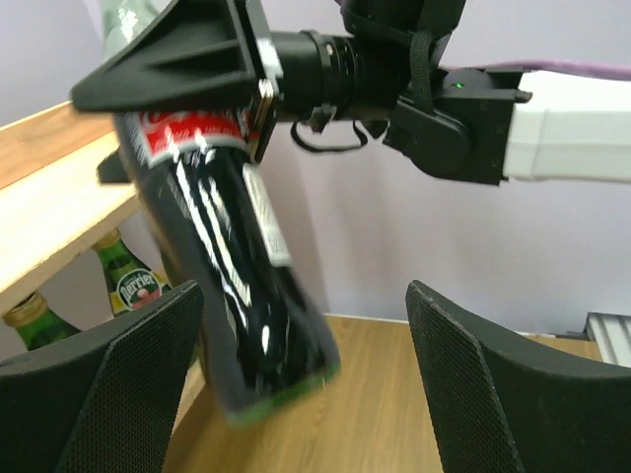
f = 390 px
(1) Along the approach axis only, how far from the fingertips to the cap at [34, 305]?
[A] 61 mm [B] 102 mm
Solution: [A]
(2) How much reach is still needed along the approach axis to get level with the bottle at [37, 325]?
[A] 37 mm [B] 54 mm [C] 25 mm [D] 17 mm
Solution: [B]
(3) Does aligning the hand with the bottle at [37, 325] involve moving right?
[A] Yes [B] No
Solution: [B]
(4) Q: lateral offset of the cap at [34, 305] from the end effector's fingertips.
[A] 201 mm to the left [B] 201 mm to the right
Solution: [A]
